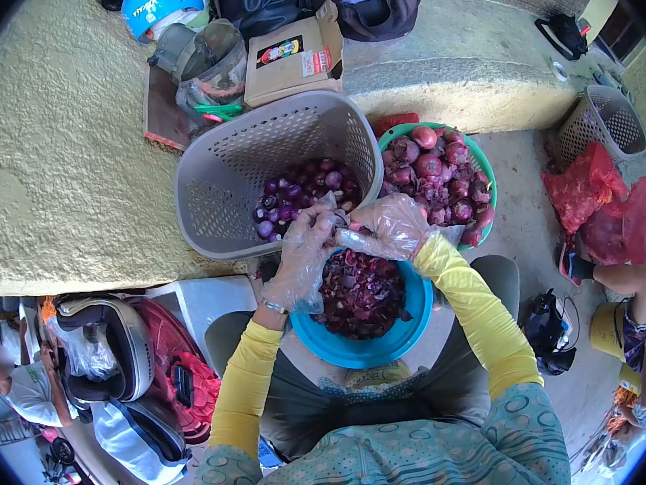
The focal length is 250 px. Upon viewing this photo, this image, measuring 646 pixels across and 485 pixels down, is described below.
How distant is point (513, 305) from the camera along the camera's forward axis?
318mm

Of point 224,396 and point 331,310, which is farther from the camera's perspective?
point 331,310

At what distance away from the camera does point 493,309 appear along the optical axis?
0.273 metres

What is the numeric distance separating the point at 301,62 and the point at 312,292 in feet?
1.573

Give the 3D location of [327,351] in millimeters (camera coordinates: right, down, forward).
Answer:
(13, 310, 667)

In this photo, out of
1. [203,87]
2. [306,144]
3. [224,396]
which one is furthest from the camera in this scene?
[306,144]

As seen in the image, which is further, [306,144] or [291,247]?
[306,144]

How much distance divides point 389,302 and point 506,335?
495 millimetres

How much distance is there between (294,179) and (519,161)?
0.925 metres

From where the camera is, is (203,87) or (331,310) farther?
(331,310)

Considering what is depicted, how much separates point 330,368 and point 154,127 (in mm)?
918

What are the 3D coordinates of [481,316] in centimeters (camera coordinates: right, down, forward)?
(21.5, 10.1, 27.8)

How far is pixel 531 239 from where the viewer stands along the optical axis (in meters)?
0.731

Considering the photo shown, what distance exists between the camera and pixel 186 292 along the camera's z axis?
0.519 meters

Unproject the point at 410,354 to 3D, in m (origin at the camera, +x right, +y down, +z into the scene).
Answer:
(0.311, 0.397, 0.787)

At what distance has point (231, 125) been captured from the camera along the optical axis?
1.673 feet

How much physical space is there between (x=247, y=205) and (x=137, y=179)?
1.469 feet

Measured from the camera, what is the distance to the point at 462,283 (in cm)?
29.6

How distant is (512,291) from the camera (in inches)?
12.84

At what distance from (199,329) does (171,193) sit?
340 mm

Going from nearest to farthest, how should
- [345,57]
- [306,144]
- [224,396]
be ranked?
[224,396]
[345,57]
[306,144]

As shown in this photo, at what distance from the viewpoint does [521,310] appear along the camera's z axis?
2.363 feet

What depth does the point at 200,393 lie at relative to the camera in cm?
44.3
